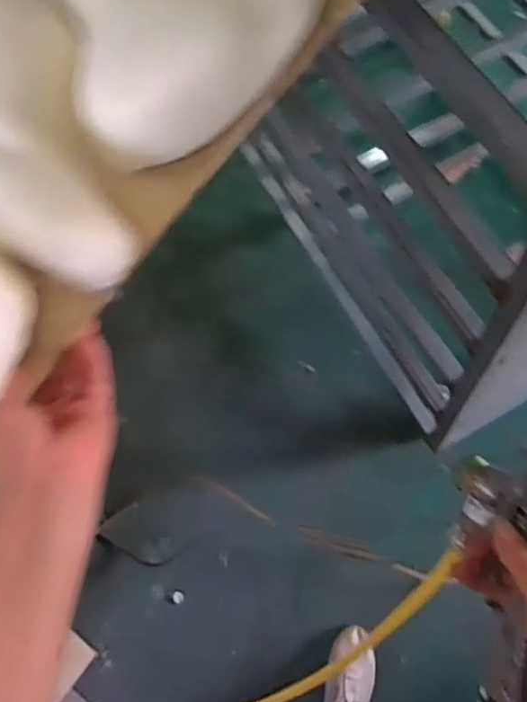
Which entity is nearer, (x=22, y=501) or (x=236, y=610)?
(x=22, y=501)

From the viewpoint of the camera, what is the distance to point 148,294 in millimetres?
1326

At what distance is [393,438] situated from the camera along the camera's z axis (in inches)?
52.03

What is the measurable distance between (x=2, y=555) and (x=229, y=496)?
98.8cm

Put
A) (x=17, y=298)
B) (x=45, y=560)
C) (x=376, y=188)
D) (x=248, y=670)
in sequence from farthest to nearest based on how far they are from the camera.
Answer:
(x=248, y=670) → (x=376, y=188) → (x=17, y=298) → (x=45, y=560)

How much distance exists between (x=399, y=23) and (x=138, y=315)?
0.895m

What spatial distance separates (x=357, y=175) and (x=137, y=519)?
2.712 ft

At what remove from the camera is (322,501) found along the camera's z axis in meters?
1.330

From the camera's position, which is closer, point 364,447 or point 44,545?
point 44,545

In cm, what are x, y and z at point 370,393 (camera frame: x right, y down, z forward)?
(24.2, 9.3, 136.0)

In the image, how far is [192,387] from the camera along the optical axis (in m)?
1.356

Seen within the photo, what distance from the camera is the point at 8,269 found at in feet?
1.411

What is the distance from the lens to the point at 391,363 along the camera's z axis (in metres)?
1.225

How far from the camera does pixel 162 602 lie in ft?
4.259

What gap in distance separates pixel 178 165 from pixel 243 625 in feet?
3.554

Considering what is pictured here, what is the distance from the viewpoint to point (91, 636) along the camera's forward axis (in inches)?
49.54

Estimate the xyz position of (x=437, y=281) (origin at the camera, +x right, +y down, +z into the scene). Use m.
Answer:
(0.240, -0.096, 0.817)

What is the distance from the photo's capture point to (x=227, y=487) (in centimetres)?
134.1

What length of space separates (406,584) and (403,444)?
282 millimetres

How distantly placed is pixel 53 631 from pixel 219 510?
0.977 meters

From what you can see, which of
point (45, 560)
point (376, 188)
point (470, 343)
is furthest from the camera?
point (376, 188)

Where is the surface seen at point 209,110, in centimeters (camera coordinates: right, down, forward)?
(-3.7, -17.2, 43.8)

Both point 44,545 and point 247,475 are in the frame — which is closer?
point 44,545
